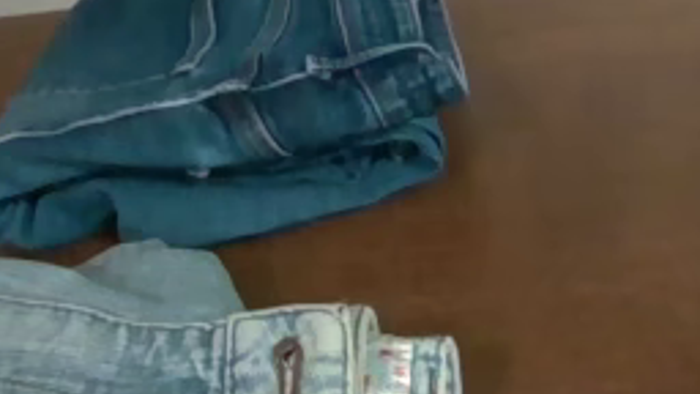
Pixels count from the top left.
Operator: Checking: how far is the spot at <86, 269> from my camera right now (cm)?
Robot: 34.0
Operator: The spot at <466, 368> from the spot at <509, 149>, distance (cm)?
Robot: 13.3
Operator: Along the viewing direction, how far away is the spot at <329, 67> (cm)?
Robot: 38.4
Operator: So how far is the spot at <605, 247> from the spot at <362, 258> (cm)?
Robot: 10.0
Operator: So how much further back is the spot at <509, 149> than the spot at <605, 247>, then (cm)?
Robot: 6.3
Operator: The spot at <362, 258> and the spot at <466, 368>: which is further from the camera?
Robot: spot at <362, 258>
Operator: How far do you reckon the spot at <329, 67> is from the spot at <518, 316> (cm)?
Robot: 13.2
